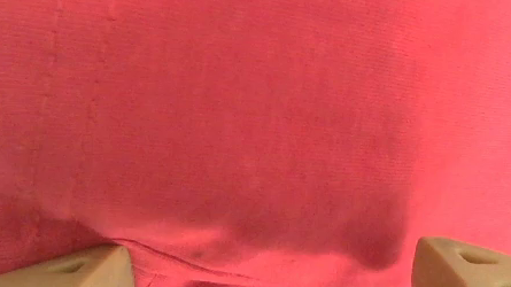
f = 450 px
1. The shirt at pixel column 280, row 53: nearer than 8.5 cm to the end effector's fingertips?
yes
